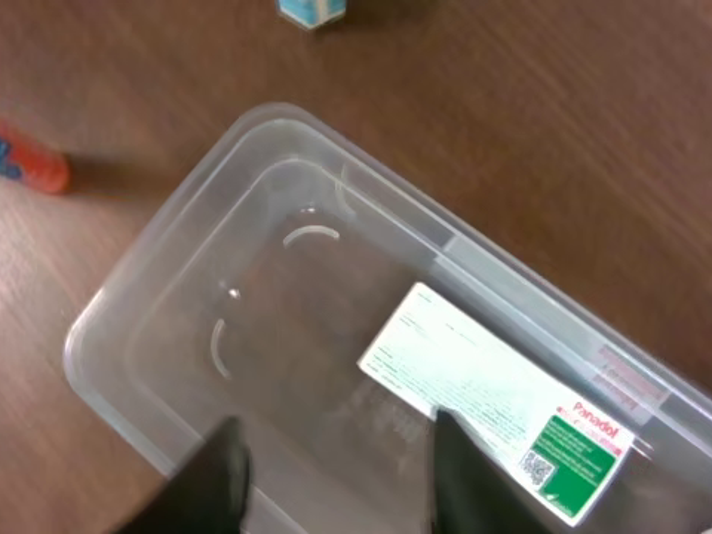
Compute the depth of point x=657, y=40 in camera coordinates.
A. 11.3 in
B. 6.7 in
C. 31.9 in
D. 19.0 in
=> A
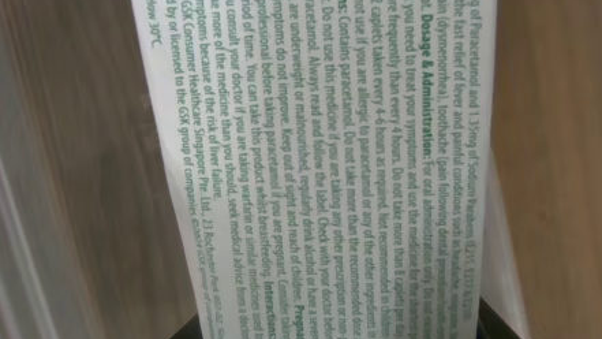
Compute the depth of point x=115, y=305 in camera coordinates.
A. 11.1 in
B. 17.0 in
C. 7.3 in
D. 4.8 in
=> C
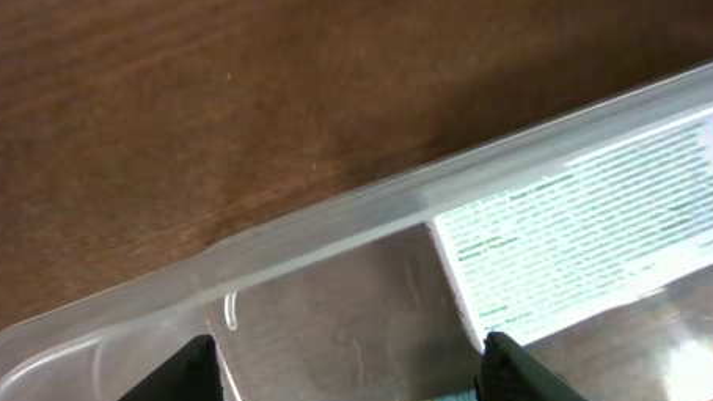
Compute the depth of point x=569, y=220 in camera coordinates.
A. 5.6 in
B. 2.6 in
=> A
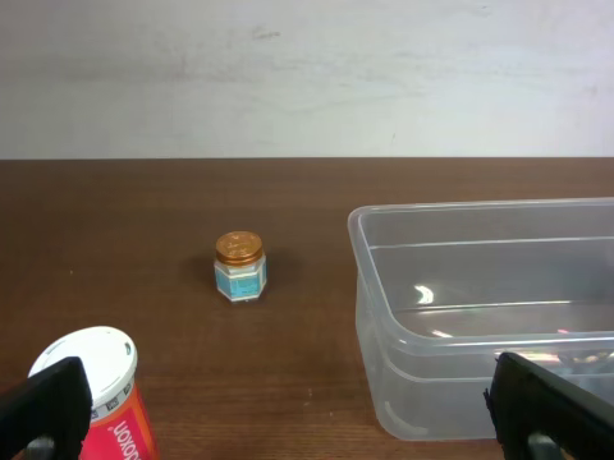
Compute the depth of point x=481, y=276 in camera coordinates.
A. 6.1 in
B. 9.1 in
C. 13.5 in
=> C
